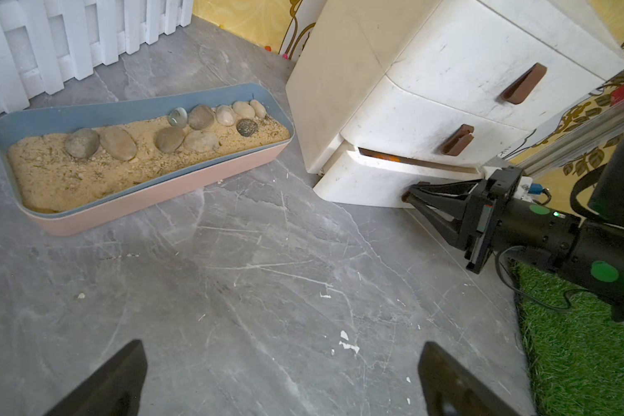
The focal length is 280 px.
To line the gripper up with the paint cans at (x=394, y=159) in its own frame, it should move 14.7cm to the right and 2.9cm down.
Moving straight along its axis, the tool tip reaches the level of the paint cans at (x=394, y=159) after 27.2cm.
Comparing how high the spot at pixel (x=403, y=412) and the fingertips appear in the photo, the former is lower.
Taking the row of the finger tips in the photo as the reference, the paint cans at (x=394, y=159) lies above it.
